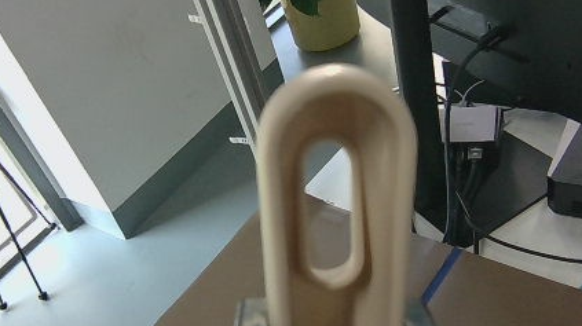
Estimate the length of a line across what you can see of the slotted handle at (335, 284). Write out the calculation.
Actual size ≈ 2.8 cm
Edge pixels: (266, 284), (403, 284)
Size in pixels = 403 - 266 = 137 px
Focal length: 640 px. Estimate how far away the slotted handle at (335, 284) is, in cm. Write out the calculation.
Depth = focal length · actual size / size in pixels = 640 · 2.8 / 137 = 13.1 cm
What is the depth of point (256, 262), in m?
0.713
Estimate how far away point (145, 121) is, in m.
1.989
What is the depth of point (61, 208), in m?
2.117
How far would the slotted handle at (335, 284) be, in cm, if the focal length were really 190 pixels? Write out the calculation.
Depth = focal length · actual size / size in pixels = 190 · 2.8 / 137 = 3.9 cm
